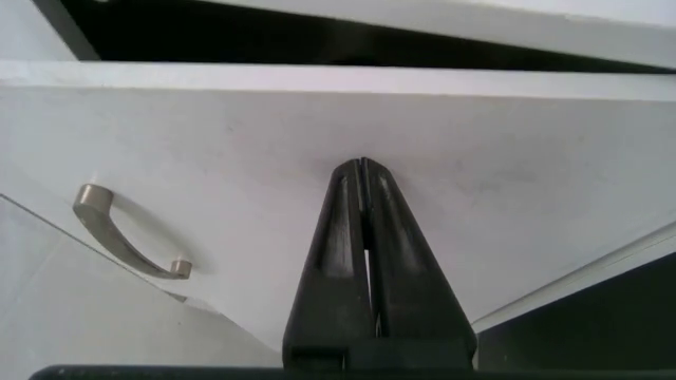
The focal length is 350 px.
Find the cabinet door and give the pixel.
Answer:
(507, 148)

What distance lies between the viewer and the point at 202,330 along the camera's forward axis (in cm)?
81.9

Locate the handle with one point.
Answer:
(114, 239)

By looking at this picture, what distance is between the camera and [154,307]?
83.2 cm

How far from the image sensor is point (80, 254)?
902 mm

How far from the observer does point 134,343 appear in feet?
2.605

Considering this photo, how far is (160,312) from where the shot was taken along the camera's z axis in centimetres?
82.3

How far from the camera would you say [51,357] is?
772 millimetres
